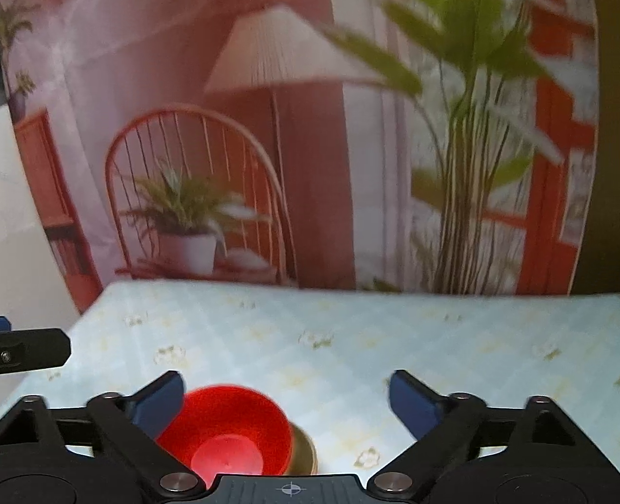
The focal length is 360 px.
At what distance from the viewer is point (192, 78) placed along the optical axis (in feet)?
1.788

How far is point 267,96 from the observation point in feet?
1.747

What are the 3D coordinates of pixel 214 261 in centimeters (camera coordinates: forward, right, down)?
(71.3, -19.1, 1.6)

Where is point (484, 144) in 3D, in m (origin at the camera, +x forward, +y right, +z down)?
(0.472, 0.253, -0.161)

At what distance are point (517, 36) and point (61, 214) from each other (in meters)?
1.029

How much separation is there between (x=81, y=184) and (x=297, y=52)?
1.898ft

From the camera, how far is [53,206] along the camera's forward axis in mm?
778

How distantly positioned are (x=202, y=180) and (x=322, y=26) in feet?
1.130

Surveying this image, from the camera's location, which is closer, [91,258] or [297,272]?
[297,272]

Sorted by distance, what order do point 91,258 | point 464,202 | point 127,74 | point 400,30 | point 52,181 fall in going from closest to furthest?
point 400,30 → point 464,202 → point 127,74 → point 52,181 → point 91,258

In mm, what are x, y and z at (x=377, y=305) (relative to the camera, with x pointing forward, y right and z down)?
(541, 102, 80)

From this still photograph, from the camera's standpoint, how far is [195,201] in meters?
0.663

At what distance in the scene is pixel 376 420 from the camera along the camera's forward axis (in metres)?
0.350

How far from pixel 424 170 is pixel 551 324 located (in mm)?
299

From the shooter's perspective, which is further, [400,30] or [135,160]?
[135,160]

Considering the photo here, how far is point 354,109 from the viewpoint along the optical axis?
510mm

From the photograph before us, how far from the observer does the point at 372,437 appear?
1.083 feet

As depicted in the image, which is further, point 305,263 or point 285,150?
point 305,263

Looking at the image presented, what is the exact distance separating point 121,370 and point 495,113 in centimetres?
64.5

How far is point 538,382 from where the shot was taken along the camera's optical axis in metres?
0.355

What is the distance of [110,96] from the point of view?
0.595 meters

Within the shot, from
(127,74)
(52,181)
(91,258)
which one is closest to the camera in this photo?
(127,74)

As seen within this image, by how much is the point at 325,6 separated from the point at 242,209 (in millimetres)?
376
